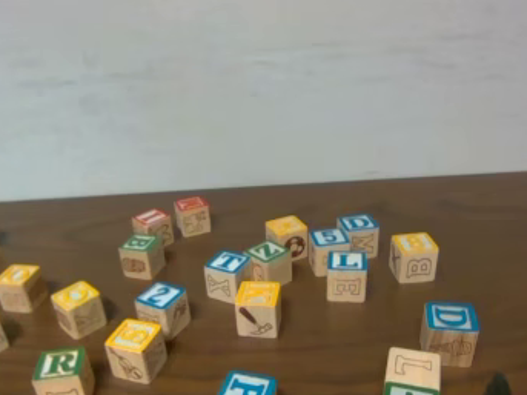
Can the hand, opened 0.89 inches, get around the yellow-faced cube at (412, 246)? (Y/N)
N
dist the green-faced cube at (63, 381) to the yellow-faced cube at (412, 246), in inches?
11.2
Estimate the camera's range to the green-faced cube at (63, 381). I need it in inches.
12.4
